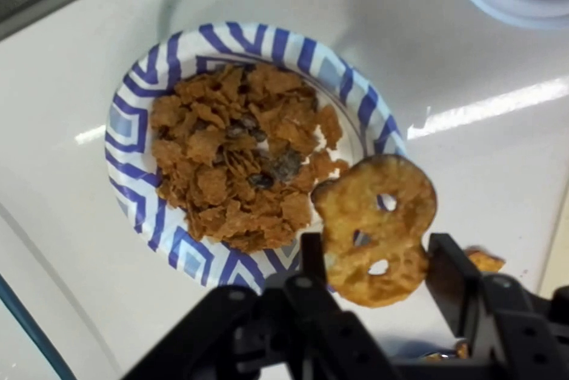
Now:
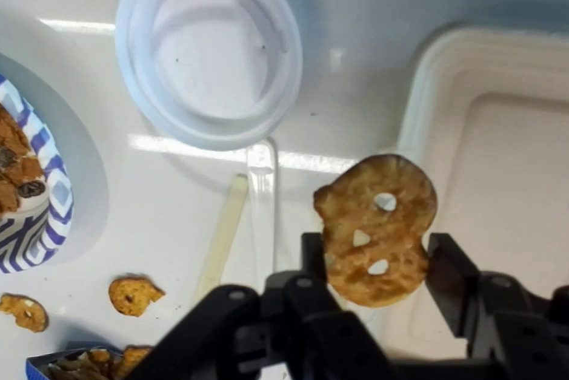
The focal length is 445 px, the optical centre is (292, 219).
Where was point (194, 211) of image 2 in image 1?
[541, 136]
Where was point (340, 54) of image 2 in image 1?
out of view
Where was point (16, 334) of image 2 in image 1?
hidden
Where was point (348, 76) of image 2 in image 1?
out of view
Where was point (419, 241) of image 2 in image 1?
moved
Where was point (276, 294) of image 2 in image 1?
on the gripper
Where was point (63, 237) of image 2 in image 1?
hidden
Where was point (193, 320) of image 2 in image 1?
on the gripper
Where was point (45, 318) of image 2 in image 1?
hidden
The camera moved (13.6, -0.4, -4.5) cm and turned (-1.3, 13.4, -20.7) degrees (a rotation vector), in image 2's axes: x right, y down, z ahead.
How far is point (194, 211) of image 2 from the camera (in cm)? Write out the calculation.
Same point in image 1: (541, 136)
Lens distortion: small
With the camera's turn undone = (541, 136) rotated by (1.3, -13.4, 20.7) degrees = (434, 201)
Shift in x = 434 − 194 = 240 px
Pixels from centre = 434 − 292 = 142 px
Depth = (focal length × move right − pixels from centre × move ahead) ÷ shift = (445 × 13.6 − 142 × (-4.5)) ÷ 240 = (6052 − (-639)) ÷ 240 = 6691 ÷ 240 = 27.9 cm
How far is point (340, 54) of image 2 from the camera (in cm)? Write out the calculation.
Same point in image 1: out of view, so can't triangulate
Depth by eye ≈ 21.6 cm
